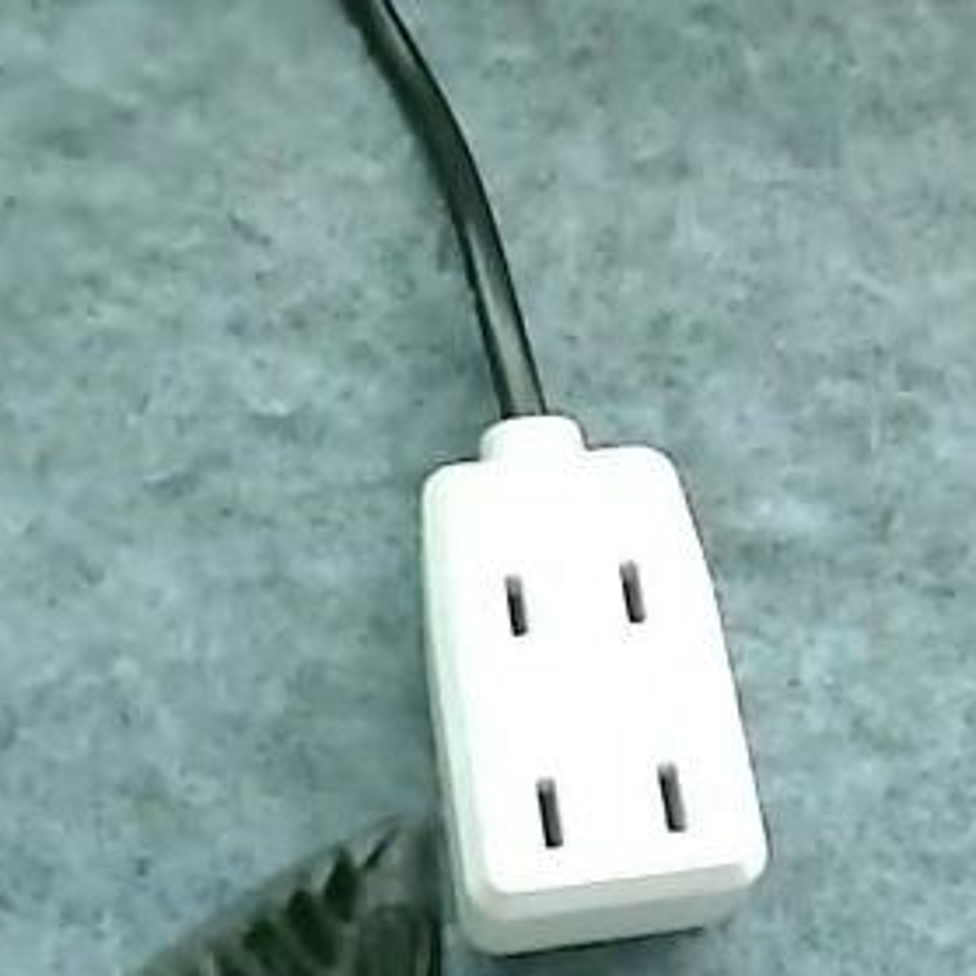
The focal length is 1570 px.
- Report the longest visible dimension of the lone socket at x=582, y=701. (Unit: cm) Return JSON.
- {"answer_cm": 5.7}
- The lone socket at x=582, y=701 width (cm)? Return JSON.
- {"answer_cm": 3.0}
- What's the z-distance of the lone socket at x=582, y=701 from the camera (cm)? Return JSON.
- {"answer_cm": 15.6}
